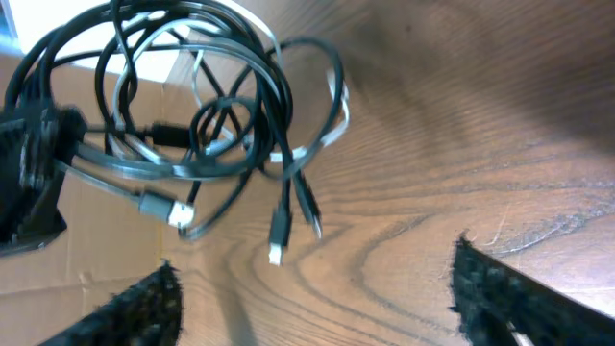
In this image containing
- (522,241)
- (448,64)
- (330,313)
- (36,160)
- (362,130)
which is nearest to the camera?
(36,160)

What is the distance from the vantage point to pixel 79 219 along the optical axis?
31.86 inches

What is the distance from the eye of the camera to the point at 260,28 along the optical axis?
17.34 inches

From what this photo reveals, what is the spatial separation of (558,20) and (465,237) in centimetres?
12.7

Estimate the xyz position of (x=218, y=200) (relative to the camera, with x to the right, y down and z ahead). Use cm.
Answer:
(-14.8, 5.0, 53.8)

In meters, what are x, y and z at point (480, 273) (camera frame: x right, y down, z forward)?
(0.045, 0.026, 0.078)

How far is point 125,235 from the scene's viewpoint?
0.863m

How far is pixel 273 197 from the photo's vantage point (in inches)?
15.25

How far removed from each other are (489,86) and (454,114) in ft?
0.086

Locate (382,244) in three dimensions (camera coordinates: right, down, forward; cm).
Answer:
(6.2, 5.7, 24.5)

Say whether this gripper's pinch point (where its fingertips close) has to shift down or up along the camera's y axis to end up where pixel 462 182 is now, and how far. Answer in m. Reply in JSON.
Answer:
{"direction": "up", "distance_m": 0.028}

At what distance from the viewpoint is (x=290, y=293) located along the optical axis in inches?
13.63

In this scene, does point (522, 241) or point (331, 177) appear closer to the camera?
point (522, 241)

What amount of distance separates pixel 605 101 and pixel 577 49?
30 millimetres

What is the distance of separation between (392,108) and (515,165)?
0.098 m

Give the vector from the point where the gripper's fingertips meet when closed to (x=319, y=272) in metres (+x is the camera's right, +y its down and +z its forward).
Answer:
(0.015, 0.065, 0.212)

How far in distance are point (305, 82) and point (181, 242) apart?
1.777 ft

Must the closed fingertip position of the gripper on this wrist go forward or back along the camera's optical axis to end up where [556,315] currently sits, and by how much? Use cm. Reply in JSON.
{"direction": "back", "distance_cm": 3.8}

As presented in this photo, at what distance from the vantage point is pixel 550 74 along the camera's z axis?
0.161 meters

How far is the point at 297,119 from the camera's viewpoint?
0.353 metres

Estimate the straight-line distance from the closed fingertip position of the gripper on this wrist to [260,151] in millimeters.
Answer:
98

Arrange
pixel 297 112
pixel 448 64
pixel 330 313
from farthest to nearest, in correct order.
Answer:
pixel 297 112 > pixel 330 313 > pixel 448 64

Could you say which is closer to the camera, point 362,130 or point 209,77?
point 362,130

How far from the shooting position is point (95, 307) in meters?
0.792

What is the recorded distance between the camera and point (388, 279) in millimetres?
238

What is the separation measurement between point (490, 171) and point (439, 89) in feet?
0.215

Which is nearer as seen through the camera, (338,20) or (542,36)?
(542,36)
